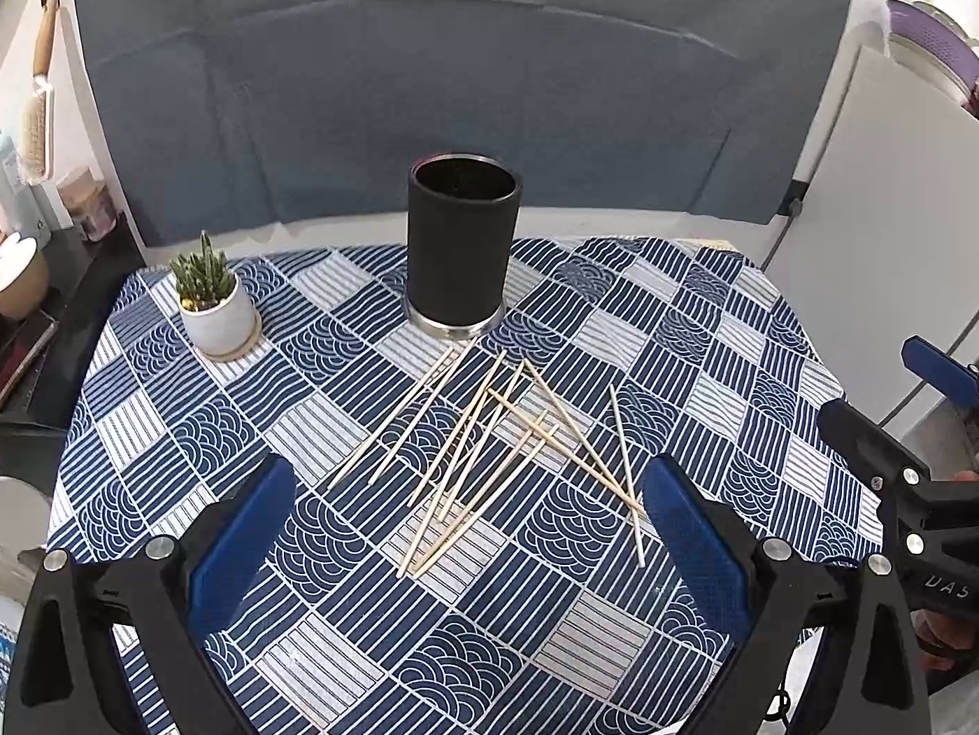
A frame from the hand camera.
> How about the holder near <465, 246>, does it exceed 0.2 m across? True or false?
False
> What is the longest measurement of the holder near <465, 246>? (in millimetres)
196 mm
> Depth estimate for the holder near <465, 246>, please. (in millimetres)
378 mm
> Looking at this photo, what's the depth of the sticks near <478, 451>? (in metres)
0.371 m
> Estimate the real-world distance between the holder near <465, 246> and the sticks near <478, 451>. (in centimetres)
18.2 cm
